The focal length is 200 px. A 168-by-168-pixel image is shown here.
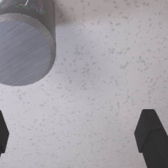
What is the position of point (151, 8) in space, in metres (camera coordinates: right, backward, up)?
(0.096, -0.256, 0.107)

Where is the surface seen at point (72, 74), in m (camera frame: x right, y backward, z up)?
(-0.019, -0.312, 0.015)

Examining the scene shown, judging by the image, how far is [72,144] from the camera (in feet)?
1.429

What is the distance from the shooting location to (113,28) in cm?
27.0

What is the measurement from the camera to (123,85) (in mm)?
342

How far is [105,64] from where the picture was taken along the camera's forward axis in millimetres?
309

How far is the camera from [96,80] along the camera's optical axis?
0.327m

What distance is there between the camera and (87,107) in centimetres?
36.4

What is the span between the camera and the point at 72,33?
26.8 cm

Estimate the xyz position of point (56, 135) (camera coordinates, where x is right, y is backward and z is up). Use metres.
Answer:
(-0.059, -0.407, -0.109)

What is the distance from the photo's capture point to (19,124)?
14.62 inches

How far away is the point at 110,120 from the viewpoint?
0.398 m
